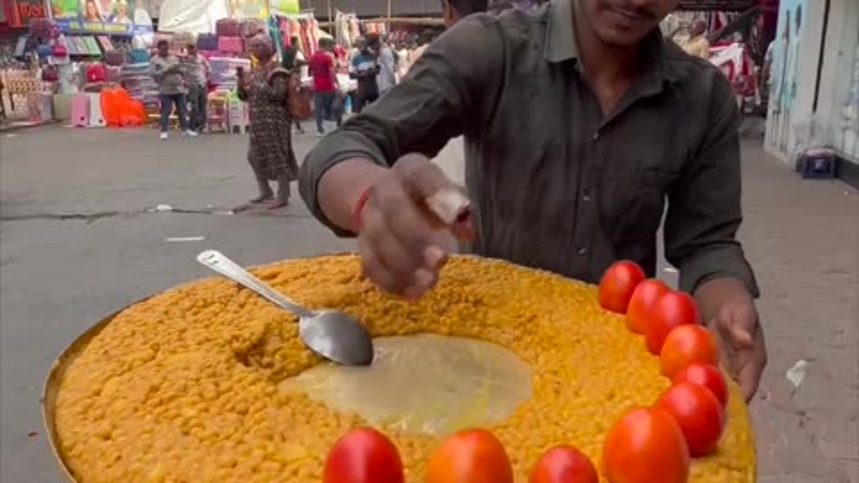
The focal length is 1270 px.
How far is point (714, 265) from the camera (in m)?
1.282
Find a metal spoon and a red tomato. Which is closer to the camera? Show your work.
Metal spoon: at (312, 324), depth ≈ 114.1 cm
Red tomato: at (695, 415), depth ≈ 96.4 cm
Compare the depths: 96.4 < 114.1
Closer: red tomato
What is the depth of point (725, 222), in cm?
131.7
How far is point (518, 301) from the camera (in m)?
1.244
